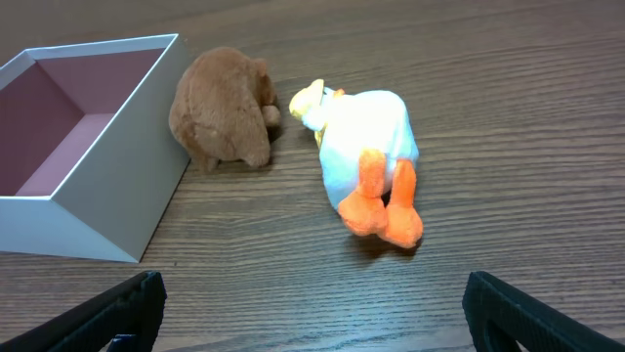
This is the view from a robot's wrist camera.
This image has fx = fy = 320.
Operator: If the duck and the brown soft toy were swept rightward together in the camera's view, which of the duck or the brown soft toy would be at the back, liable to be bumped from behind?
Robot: the brown soft toy
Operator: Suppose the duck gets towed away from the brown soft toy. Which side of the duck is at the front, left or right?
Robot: right
